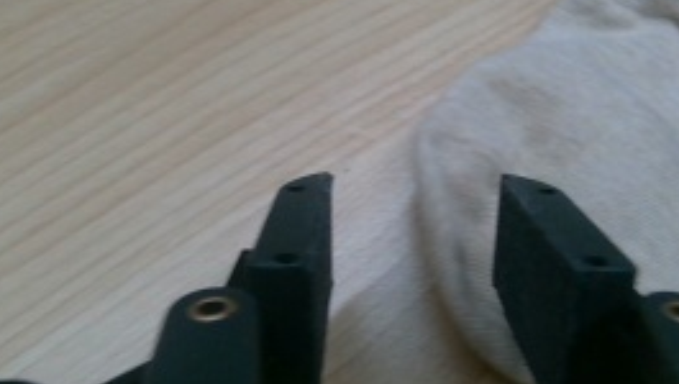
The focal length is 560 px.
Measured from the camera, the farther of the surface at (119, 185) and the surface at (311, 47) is the surface at (311, 47).
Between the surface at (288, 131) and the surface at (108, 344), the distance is 6.5 centimetres.
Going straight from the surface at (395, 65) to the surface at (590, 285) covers 10.2 centimetres.
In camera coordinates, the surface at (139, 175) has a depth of 14.2 centimetres.
